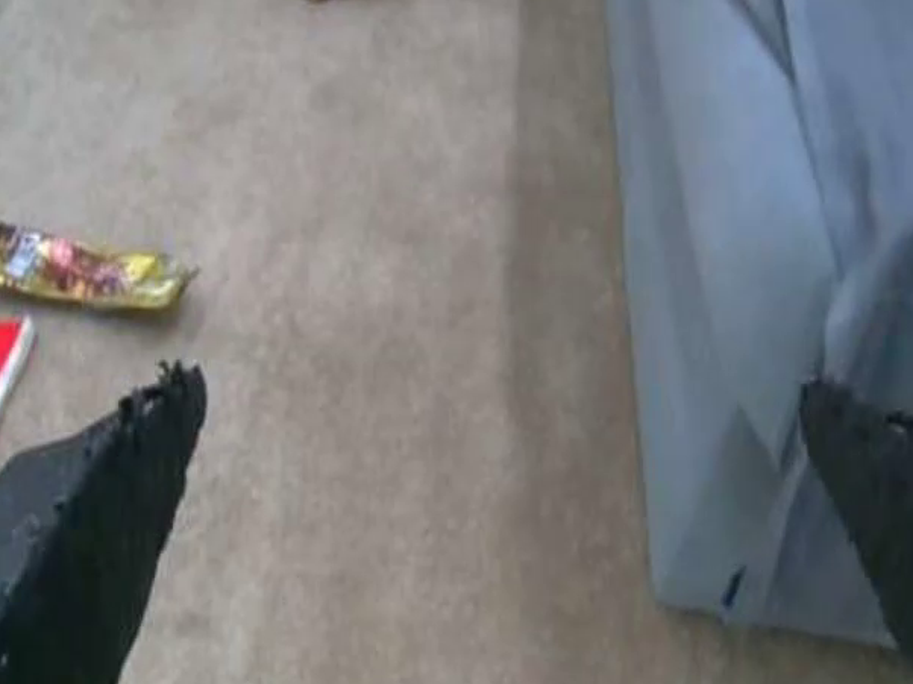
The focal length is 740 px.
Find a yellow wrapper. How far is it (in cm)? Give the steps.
Location: (29, 261)
Endpoints: (69, 300), (80, 243)
Size in pixels = sqrt((80 - 69)^2 + (300 - 243)^2) = 58 px
True size: about 4.9 cm
Distance from the camera = focal length * true size / size in pixels = 740 * 4.9 / 58 = 62.5 cm
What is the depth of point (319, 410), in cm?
60.3
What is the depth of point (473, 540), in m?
0.55
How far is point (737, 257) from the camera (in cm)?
35.8
